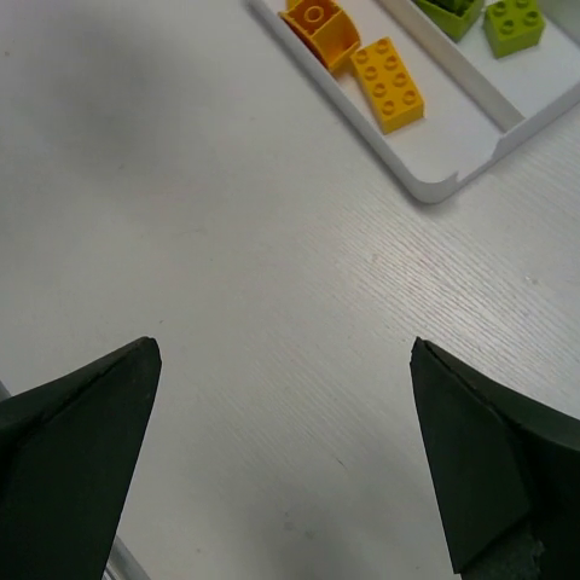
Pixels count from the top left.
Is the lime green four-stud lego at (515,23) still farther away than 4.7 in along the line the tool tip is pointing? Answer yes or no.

yes

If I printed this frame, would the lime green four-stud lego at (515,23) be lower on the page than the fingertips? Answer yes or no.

No.

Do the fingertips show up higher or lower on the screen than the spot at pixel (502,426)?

In the photo, the fingertips appear higher than the spot at pixel (502,426).

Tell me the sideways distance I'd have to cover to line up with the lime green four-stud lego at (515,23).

That's 5.9 in right.

